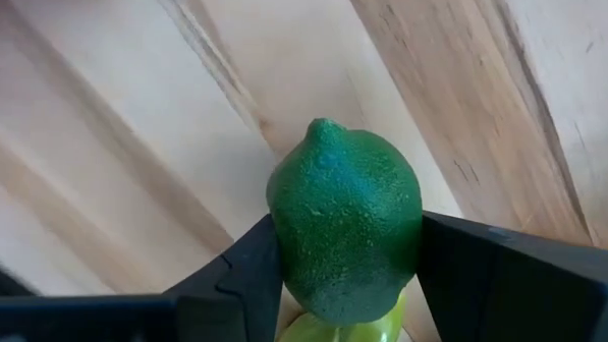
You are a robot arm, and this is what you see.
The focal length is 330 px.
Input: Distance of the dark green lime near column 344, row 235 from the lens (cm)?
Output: 8.4 cm.
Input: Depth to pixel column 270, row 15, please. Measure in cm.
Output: It's about 10.6 cm away.
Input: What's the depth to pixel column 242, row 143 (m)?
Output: It's 0.125 m away.
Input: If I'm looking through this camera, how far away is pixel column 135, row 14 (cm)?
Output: Approximately 10.7 cm.
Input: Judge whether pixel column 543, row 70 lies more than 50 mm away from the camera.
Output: yes
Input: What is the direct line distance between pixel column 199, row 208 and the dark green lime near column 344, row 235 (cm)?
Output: About 7.6 cm.
